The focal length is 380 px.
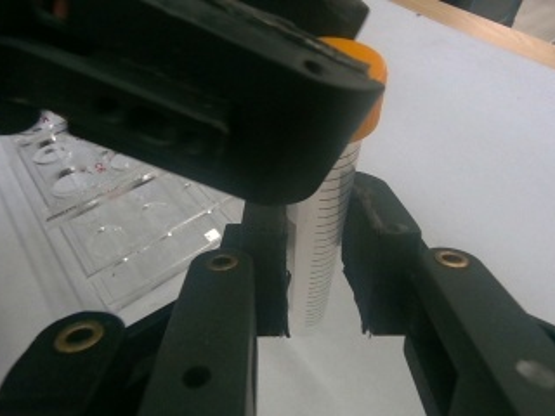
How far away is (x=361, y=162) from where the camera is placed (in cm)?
25.5

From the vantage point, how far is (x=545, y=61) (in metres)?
0.381

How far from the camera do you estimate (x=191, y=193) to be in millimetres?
234

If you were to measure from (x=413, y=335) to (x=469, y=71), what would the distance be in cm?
32.7

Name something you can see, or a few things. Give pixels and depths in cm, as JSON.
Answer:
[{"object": "plate", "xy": [115, 231], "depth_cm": 21.6}]

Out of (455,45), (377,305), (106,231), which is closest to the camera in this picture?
(377,305)

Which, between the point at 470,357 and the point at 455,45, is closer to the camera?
the point at 470,357

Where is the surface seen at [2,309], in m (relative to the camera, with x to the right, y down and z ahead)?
(-0.136, 0.050, 0.188)

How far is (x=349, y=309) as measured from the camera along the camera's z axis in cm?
18.6

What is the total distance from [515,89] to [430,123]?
0.328ft

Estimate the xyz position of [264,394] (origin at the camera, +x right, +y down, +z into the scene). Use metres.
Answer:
(-0.005, 0.080, 0.160)

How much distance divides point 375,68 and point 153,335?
0.219 ft

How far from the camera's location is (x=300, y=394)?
0.160 metres

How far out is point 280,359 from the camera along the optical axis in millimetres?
170

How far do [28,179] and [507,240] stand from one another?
0.972 ft

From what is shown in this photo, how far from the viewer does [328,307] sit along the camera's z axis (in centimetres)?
18.6

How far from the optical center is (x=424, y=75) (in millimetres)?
327

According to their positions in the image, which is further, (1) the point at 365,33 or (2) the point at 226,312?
(1) the point at 365,33
